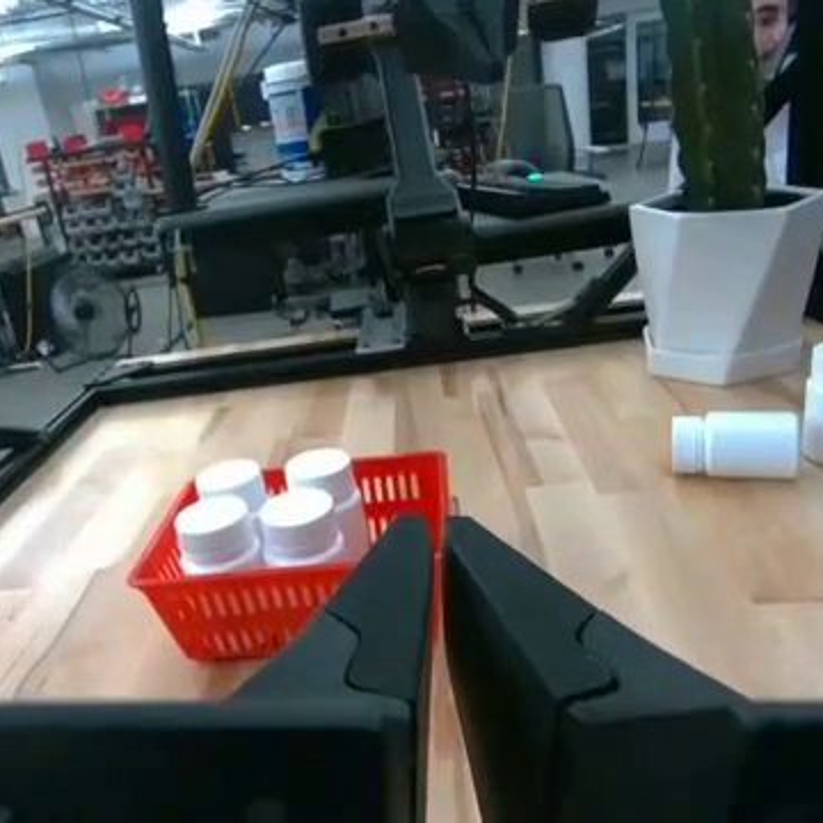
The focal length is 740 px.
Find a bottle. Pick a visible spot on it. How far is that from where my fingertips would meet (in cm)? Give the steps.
Where the fingertips would meet: at (437, 547), depth ~ 11.0 cm
Bottle: at (730, 444), depth ~ 42.6 cm
Forward = object depth - fingertip depth = 42.6 - 11.0 = 31.6 cm
Right of the fingertips ~ 19.9 cm
Down from the fingertips ~ -0.4 cm
Total distance = sqrt(forward**2 + right**2 + down**2) = sqrt(31.6**2 + 19.9**2 + (-0.4)**2) = 37.3 cm
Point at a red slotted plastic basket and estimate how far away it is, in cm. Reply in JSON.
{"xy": [236, 613], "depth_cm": 33.8}
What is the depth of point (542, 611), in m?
0.074
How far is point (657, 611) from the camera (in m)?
0.346
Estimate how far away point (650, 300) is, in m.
0.593
